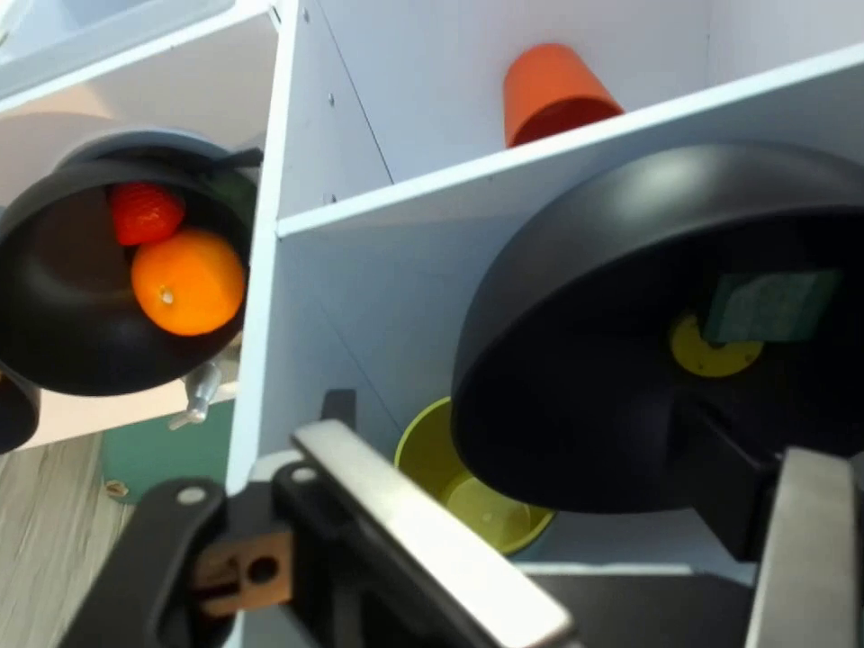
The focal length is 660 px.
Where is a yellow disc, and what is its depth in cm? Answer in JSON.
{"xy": [712, 361], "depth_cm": 27.9}
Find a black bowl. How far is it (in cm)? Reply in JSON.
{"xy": [707, 212], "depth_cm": 16.9}
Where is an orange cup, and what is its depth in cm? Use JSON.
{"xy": [555, 95], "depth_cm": 39.0}
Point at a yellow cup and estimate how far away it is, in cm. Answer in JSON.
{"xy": [499, 518], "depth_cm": 31.5}
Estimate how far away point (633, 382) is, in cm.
29.2
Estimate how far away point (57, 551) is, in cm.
145.7
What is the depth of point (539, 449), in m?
0.272
